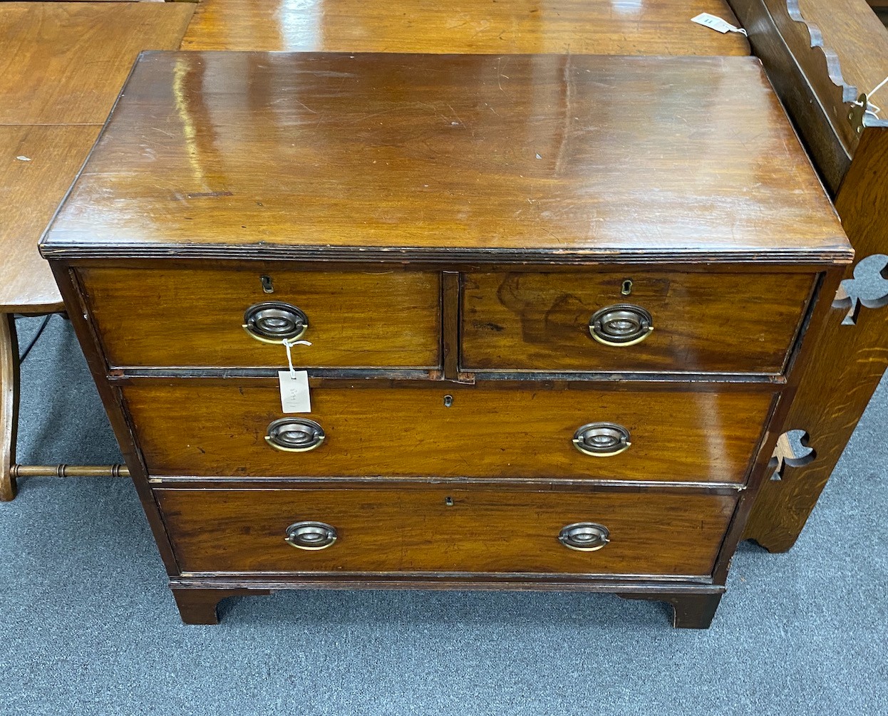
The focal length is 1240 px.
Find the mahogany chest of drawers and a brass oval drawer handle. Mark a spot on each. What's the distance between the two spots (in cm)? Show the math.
Mahogany chest of drawers: pixel (446, 313), depth ≈ 159.4 cm
Brass oval drawer handle: pixel (274, 321), depth ≈ 161.2 cm
Difference across the image ≈ 22.2 cm
Depth difference = 161.2 − 159.4 = 1.8 cm
Straight-line distance = √(difference across the image² + depth difference²) = √(22.2² + 1.8²) = 22.3 cm
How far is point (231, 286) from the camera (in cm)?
157.6
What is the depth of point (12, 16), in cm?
238.6
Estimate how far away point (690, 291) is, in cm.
156.9
